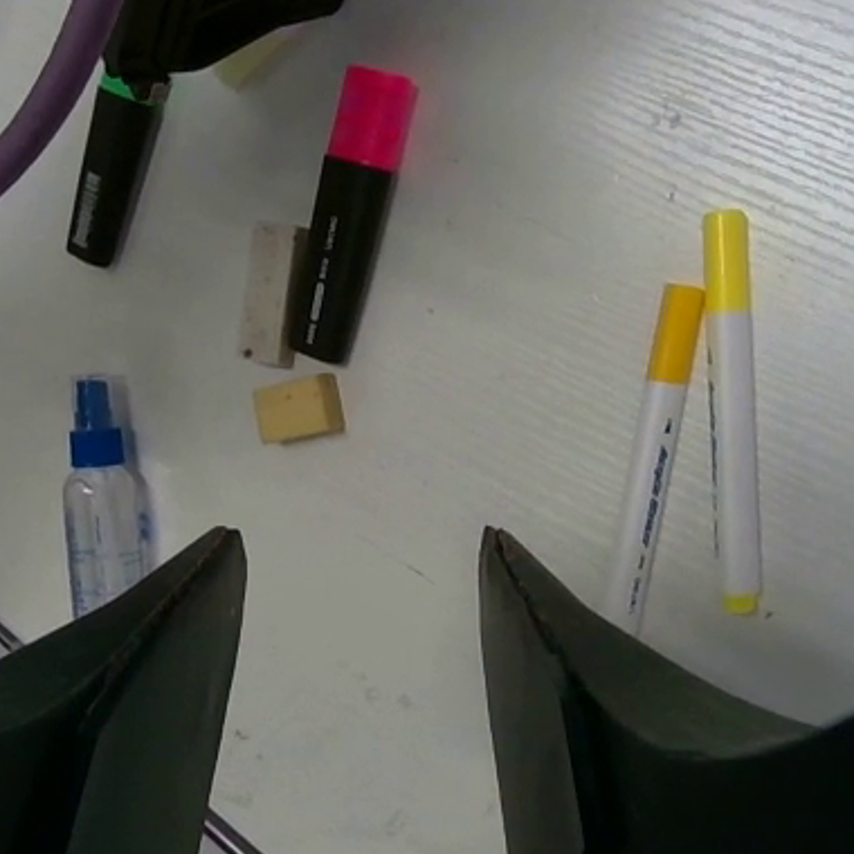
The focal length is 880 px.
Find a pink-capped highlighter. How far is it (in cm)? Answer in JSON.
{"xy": [365, 144], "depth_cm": 30.9}
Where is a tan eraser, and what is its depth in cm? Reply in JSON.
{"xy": [300, 407], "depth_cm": 33.6}
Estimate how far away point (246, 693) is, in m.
0.38
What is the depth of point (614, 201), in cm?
28.3
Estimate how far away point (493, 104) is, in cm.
30.0
